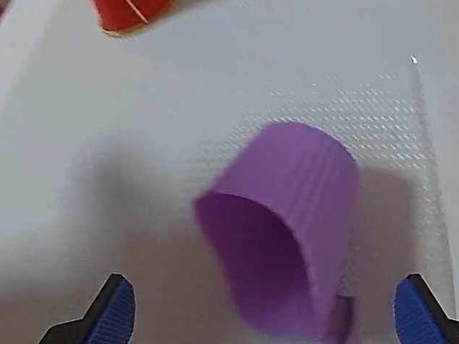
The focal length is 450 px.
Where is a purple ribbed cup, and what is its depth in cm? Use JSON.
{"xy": [306, 225], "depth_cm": 15.5}
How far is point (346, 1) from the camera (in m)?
0.300
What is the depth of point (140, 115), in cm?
27.8
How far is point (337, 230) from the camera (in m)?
0.168
